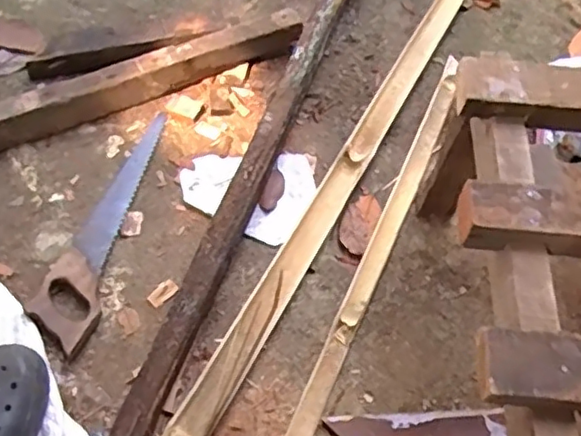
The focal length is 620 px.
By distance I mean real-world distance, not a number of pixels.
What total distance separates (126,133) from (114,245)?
0.724 feet

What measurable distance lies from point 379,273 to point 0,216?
589 mm

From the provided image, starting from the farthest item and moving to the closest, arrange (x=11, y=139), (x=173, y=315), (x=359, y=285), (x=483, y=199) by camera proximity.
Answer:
1. (x=11, y=139)
2. (x=359, y=285)
3. (x=173, y=315)
4. (x=483, y=199)

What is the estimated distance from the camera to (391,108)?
42.31 inches

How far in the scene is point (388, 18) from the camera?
1.215 meters

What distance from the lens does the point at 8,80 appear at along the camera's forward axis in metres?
1.092

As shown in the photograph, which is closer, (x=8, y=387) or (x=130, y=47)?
(x=8, y=387)

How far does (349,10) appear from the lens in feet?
3.998

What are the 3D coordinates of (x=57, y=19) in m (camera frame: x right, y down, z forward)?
(-0.456, -0.388, 1.195)

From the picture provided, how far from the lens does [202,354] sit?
0.837 m

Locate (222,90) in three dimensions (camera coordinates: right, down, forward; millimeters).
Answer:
(-119, -222, 1078)

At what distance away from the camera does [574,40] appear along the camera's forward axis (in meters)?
1.212

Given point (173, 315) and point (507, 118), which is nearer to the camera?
point (507, 118)

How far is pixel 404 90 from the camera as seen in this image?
1.104 metres

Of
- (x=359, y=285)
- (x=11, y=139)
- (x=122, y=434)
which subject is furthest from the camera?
(x=11, y=139)

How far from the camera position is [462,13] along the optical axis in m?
1.199

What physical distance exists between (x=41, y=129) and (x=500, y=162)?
724 mm

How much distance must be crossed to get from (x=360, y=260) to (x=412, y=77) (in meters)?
0.385

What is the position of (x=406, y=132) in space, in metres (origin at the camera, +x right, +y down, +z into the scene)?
(0.197, -0.145, 1.069)

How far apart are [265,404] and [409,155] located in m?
0.467

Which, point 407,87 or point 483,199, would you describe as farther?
point 407,87

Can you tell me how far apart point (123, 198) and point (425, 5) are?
2.335ft

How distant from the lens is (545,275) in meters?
0.609
